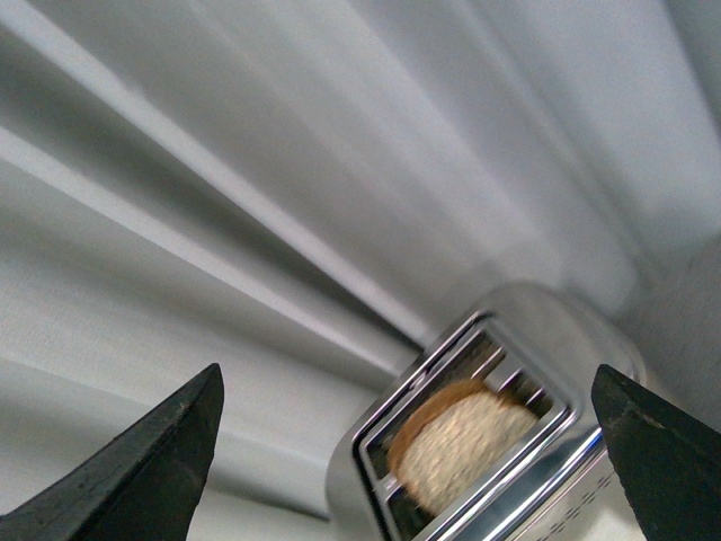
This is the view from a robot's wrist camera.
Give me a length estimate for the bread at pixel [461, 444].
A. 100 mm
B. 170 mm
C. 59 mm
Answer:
A
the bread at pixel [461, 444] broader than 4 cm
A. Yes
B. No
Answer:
A
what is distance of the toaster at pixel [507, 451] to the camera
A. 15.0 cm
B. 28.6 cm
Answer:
B
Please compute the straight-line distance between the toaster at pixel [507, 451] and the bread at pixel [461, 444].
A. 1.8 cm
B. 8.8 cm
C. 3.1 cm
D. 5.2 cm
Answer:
C
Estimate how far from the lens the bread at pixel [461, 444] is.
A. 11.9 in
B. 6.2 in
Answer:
A
